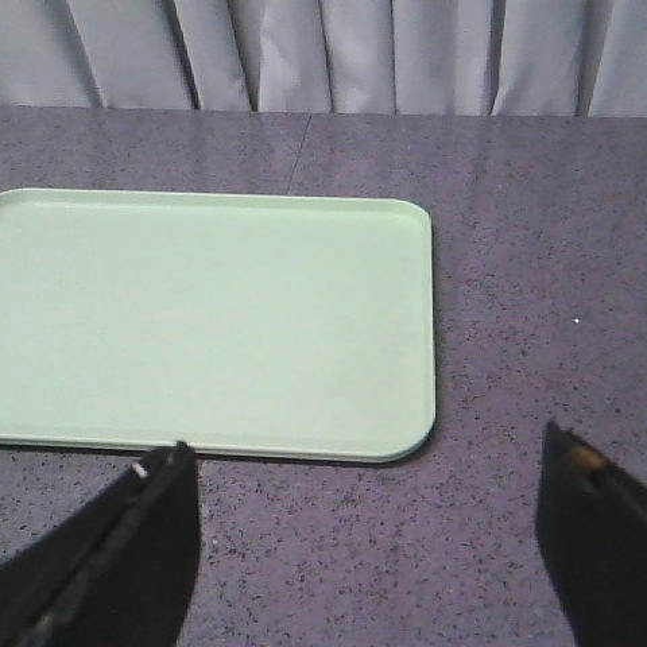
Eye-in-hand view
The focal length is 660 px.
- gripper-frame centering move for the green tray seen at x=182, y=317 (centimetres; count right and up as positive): -12, -9
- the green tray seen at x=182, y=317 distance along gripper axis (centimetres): 32
